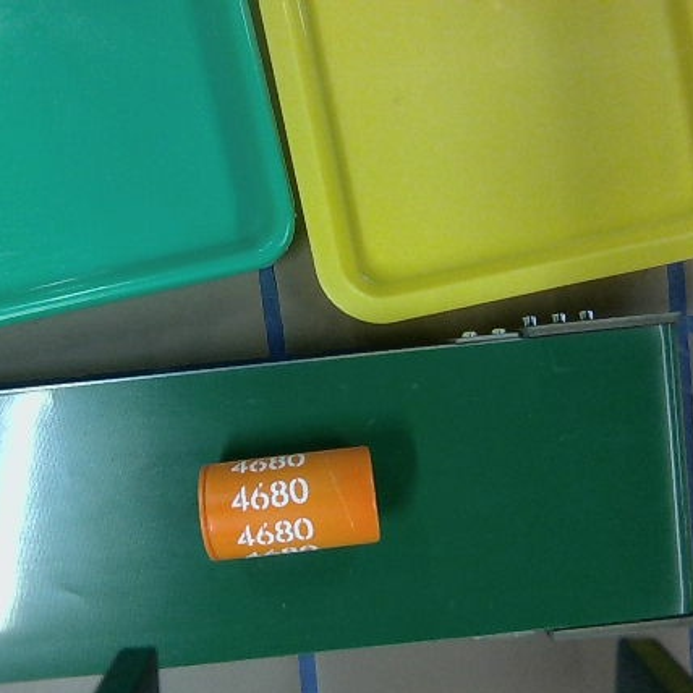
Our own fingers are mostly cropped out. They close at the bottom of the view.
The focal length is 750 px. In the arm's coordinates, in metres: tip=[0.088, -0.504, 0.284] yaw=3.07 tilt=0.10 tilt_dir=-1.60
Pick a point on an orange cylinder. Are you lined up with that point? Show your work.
Orange cylinder: at (293, 502)
Going straight down, the gripper lands at: (357, 512)
Gap right in the picture ≈ -0.029 m
Gap up in the picture ≈ 0.005 m
Picture right, in the arm's axes = (cos(yaw), sin(yaw)) = (cos(3.07), sin(3.07)) = (-0.997, 0.072)
Picture up, in the arm's axes = (-sin(yaw), cos(yaw)) = (-0.072, -0.997)
Move = gap right × picture right + gap up × picture up = -0.029 × (-0.997, 0.072) + 0.005 × (-0.072, -0.997) = (0.029, -0.007) m
New position = tip + move = (0.088, -0.504) + (0.029, -0.007) = (0.117, -0.511) m
Length of the move = √(0.029² + (-0.007)²) = 0.030 m
Lined up (within 0.02 m)? 0.030 ≥ 0.02, so no
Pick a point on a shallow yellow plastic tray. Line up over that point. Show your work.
Shallow yellow plastic tray: at (494, 149)
Going straight down, the gripper lands at: (357, 512)
Gap right in the picture ≈ 0.086 m
Gap up in the picture ≈ 0.192 m
Picture right, in the arm's axes = (cos(yaw), sin(yaw)) = (cos(3.07), sin(3.07)) = (-0.997, 0.072)
Picture up, in the arm's axes = (-sin(yaw), cos(yaw)) = (-0.072, -0.997)
Move = gap right × picture right + gap up × picture up = 0.086 × (-0.997, 0.072) + 0.192 × (-0.072, -0.997) = (-0.100, -0.185) m
New position = tip + move = (0.088, -0.504) + (-0.100, -0.185) = (-0.012, -0.689) m
Length of the move = √((-0.100)² + (-0.185)²) = 0.210 m
Already lined up (within 0.02 m)? 0.210 ≥ 0.02, so no
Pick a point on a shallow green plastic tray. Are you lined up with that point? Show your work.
Shallow green plastic tray: at (34, 157)
Going straight down, the gripper lands at: (357, 512)
Gap right in the picture ≈ -0.178 m
Gap up in the picture ≈ 0.192 m
Picture right, in the arm's axes = (cos(yaw), sin(yaw)) = (cos(3.07), sin(3.07)) = (-0.997, 0.072)
Picture up, in the arm's axes = (-sin(yaw), cos(yaw)) = (-0.072, -0.997)
Move = gap right × picture right + gap up × picture up = -0.178 × (-0.997, 0.072) + 0.192 × (-0.072, -0.997) = (0.164, -0.204) m
New position = tip + move = (0.088, -0.504) + (0.164, -0.204) = (0.252, -0.708) m
Length of the move = √(0.164² + (-0.204)²) = 0.262 m
Lined up (within 0.02 m)? 0.262 ≥ 0.02, so no
